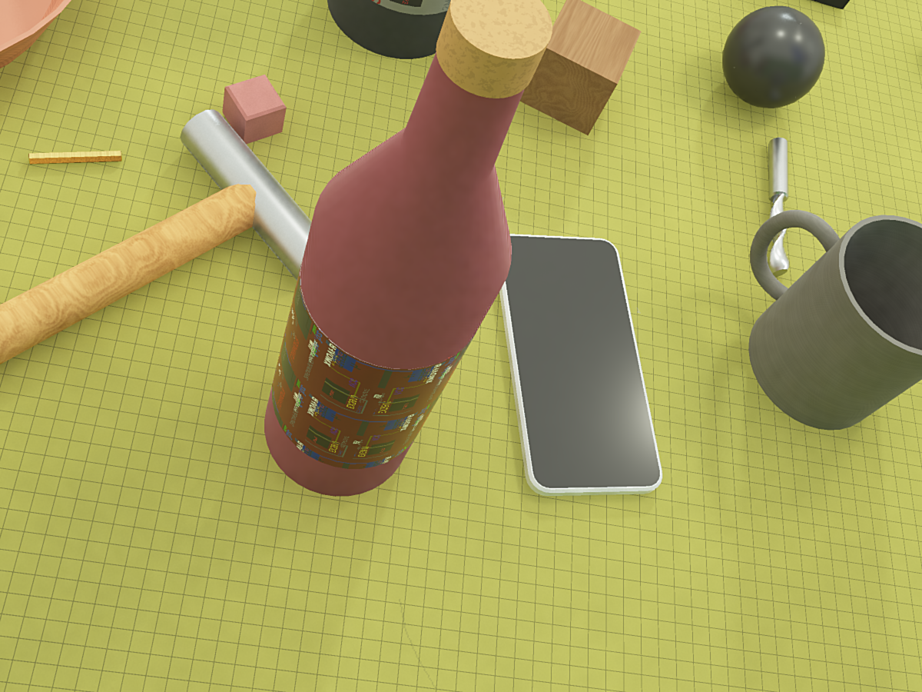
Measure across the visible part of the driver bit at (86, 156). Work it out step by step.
True size ≈ 4.8 cm
Edges: (28, 158), (121, 156)
Size in the image = sqrt((121 - 28)^2 + (158 - 156)^2) = 93 px
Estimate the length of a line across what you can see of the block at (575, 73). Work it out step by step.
True size ≈ 7.1 cm
Edges: (553, 117), (606, 13)
Size in the image = sqrt((606 - 553)^2 + (117 - 13)^2) = 117 px
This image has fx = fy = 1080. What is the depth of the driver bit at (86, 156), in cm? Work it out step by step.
Distance from the camera = focal length * true size / size in the image = 1080 * 4.8 / 93 = 55.7 cm
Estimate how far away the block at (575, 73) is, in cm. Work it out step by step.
Distance from the camera = focal length * true size / size in the image = 1080 * 7.1 / 117 = 65.5 cm
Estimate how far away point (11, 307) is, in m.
0.521
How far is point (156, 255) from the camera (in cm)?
55.4
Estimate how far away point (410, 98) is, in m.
0.675
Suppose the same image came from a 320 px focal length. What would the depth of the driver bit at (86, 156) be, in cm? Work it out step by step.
Distance from the camera = focal length * true size / size in the image = 320 * 4.8 / 93 = 16.5 cm
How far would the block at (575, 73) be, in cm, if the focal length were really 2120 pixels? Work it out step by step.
Distance from the camera = focal length * true size / size in the image = 2120 * 7.1 / 117 = 128.6 cm
